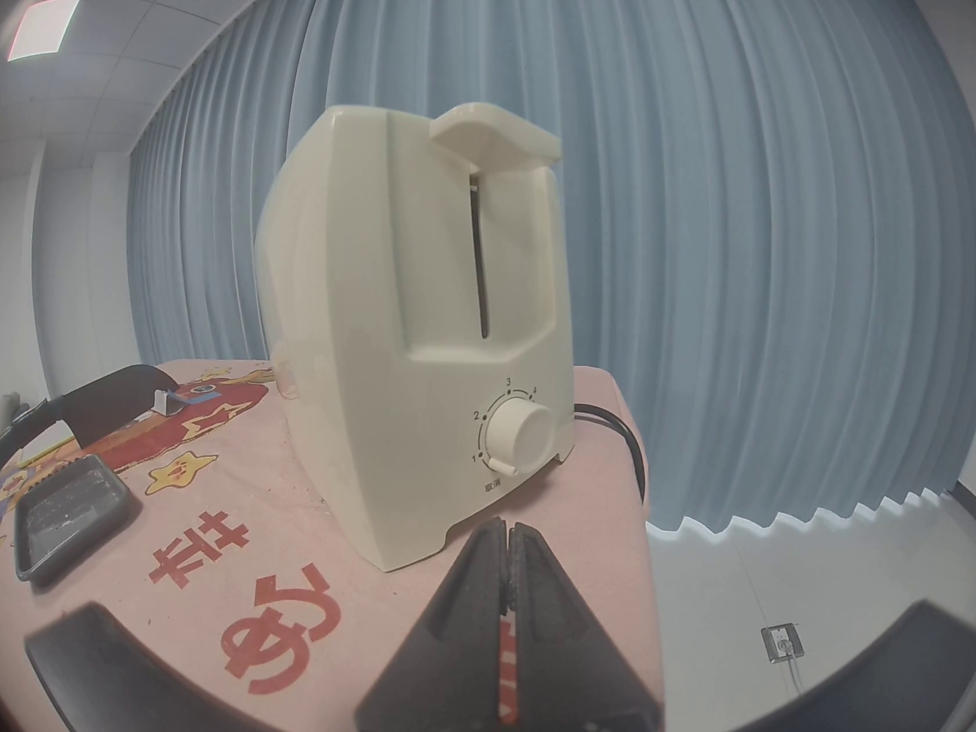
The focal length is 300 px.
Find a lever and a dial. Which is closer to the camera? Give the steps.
Lever: pixel (495, 137), depth: about 7.7 cm
Dial: pixel (517, 435), depth: about 10.8 cm
Comparison: 7.7 < 10.8
Answer: lever
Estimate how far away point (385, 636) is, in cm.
7.0
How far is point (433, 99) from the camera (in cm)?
68.0
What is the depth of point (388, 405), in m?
0.09
